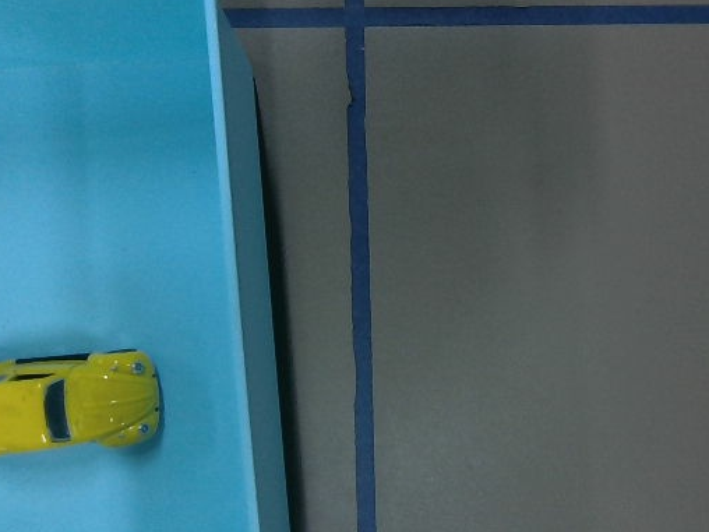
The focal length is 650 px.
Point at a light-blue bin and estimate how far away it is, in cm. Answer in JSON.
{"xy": [225, 211], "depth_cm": 25.0}
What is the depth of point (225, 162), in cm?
25.1
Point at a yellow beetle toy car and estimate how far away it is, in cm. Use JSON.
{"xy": [76, 404], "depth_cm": 31.8}
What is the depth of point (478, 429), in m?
0.35
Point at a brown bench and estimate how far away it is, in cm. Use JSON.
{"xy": [613, 323], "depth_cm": 35.7}
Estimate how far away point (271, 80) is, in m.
0.34
